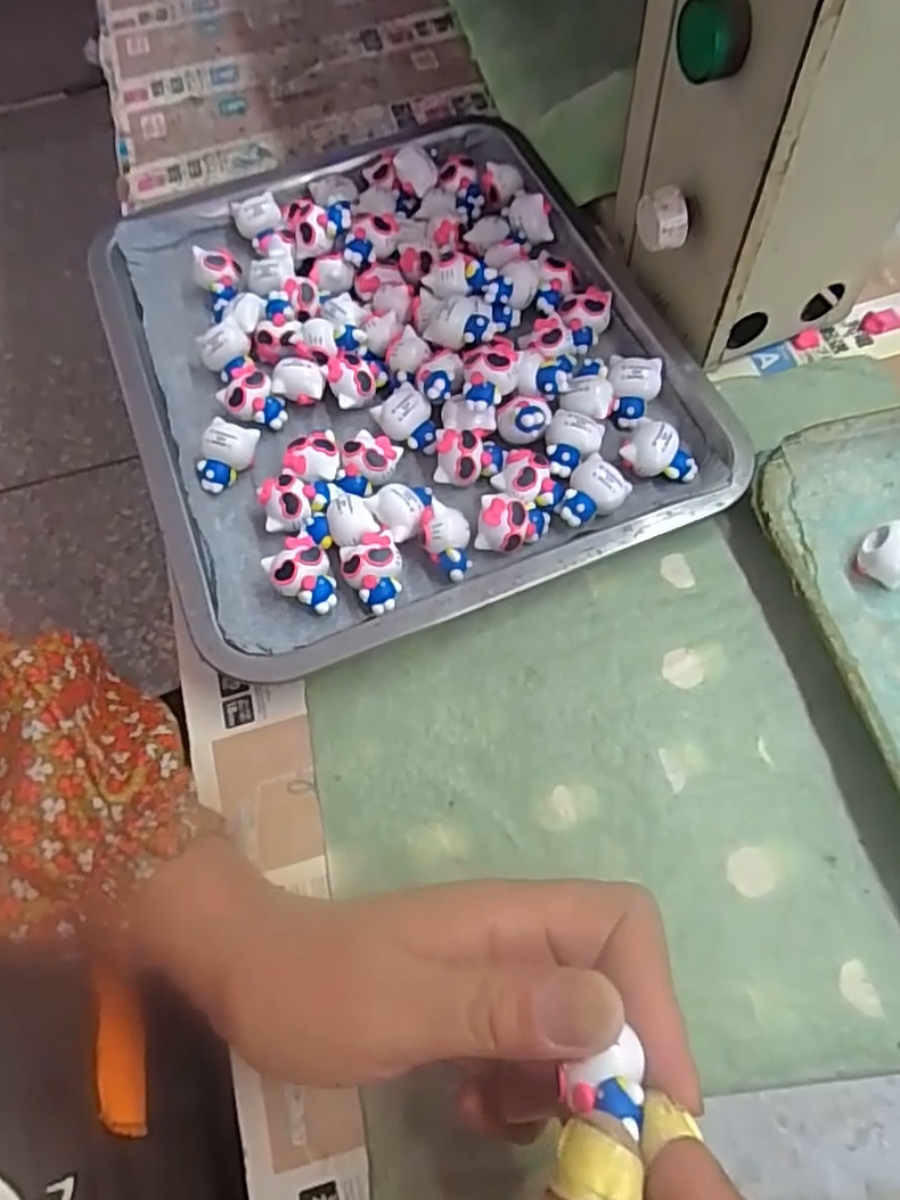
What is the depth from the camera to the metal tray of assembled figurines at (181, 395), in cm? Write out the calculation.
Opposite edges: (183, 615), (744, 427)
Physical size across the view: about 30.2 cm
Size in the image = sqrt((744 - 183)^2 + (615 - 427)^2) = 592 px
Focal length: about 760 px
Depth = focal length * physical size / size in the image = 760 * 30.2 / 592 = 38.8 cm
